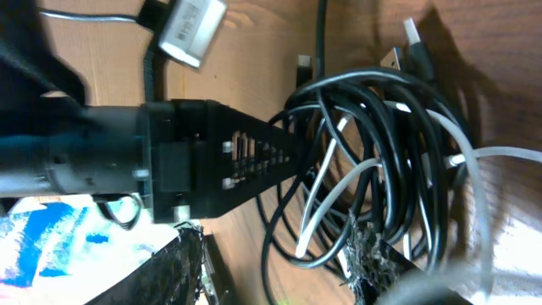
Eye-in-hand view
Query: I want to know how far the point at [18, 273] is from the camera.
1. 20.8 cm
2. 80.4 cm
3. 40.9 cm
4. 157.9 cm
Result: 2
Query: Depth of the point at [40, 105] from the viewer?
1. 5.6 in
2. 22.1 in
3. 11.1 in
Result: 1
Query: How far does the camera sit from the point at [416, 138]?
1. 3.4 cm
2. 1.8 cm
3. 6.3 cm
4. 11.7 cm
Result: 4
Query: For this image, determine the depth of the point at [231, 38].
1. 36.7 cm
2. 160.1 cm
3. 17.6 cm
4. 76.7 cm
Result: 1
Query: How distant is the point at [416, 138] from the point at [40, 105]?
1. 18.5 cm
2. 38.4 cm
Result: 1
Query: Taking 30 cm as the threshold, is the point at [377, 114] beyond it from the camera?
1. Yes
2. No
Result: 2
